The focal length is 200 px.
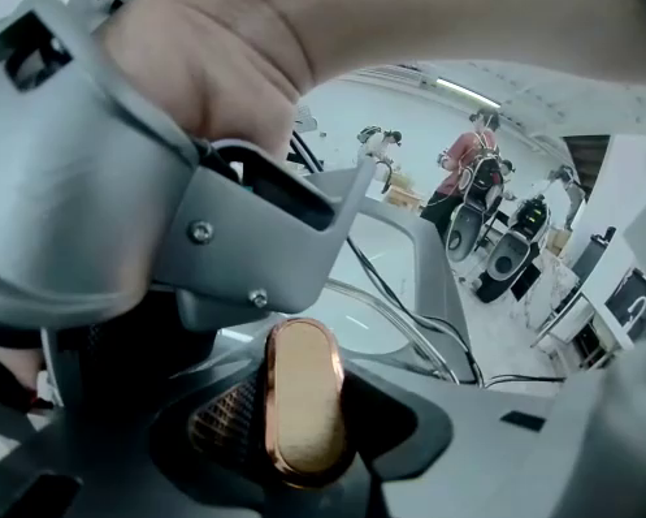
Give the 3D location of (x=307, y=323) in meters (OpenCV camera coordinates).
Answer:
(-0.007, 0.029, 0.084)

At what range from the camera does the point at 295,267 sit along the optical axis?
0.213 ft

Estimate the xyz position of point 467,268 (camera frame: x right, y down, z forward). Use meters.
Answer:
(2.001, 0.123, 2.435)

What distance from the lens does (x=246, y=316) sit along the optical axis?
64 millimetres

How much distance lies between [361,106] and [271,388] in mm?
4904

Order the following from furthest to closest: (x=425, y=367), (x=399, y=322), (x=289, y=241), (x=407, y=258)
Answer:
(x=407, y=258) → (x=399, y=322) → (x=425, y=367) → (x=289, y=241)

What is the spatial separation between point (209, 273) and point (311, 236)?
0.111 feet

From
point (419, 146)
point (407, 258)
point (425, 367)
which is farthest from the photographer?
point (419, 146)

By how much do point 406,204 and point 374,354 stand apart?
3.280 m

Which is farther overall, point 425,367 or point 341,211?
point 425,367

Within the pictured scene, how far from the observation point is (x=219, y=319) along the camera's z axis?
0.199ft

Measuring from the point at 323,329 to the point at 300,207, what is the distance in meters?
0.053

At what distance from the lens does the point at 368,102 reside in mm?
3494

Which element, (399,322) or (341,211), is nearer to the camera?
(341,211)

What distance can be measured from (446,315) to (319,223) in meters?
0.264

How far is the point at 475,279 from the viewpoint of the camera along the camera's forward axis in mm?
2260

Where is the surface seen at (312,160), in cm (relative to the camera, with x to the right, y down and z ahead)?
(-1.5, -16.7, 31.4)

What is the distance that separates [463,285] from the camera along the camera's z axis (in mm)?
2094

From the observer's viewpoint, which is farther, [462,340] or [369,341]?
[462,340]

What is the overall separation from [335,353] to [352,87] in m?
5.098

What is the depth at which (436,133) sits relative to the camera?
323.3cm

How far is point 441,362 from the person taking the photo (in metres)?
0.175

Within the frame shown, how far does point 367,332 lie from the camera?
19.1cm
